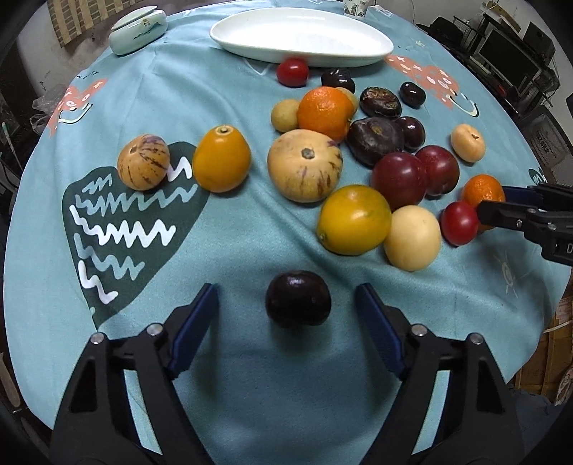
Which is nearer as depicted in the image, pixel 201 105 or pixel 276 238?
pixel 276 238

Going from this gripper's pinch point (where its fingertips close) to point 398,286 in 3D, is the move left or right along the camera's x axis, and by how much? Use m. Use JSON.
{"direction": "right", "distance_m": 0.062}

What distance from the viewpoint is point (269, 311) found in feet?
0.334

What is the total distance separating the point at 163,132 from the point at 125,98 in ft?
0.387

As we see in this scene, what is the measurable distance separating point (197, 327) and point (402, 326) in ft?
0.281

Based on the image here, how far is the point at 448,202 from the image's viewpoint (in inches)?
5.76

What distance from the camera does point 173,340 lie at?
0.065m

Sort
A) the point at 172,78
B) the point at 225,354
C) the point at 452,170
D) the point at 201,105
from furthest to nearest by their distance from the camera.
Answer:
the point at 172,78 > the point at 201,105 > the point at 452,170 > the point at 225,354

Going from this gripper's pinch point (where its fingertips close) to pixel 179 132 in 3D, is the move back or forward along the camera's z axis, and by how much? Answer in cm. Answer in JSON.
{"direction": "forward", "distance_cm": 2.7}

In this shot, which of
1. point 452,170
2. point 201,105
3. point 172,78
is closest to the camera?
point 452,170

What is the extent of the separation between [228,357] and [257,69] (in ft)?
0.844

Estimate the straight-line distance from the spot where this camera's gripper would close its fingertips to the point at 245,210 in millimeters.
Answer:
51

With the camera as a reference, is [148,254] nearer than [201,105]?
Yes

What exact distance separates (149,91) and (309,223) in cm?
23.8

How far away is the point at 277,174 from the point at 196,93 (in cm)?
14.7

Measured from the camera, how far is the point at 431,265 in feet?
0.409

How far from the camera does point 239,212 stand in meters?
0.132

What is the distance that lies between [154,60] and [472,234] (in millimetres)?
438

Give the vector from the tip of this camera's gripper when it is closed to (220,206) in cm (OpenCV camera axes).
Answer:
(-4.1, -4.7, 0.3)

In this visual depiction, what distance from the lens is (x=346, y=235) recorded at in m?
0.104

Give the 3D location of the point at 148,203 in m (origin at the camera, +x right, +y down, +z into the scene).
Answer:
(-0.098, -0.017, 0.133)

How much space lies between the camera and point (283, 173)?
0.390 feet

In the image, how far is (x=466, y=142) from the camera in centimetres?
15.0

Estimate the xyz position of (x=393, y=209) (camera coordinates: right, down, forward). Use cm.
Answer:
(6.7, -1.1, 12.6)

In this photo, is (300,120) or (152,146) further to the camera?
(300,120)

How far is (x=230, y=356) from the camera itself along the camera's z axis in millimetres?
101

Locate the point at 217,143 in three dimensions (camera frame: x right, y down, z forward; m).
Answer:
(-0.038, -0.046, 0.111)
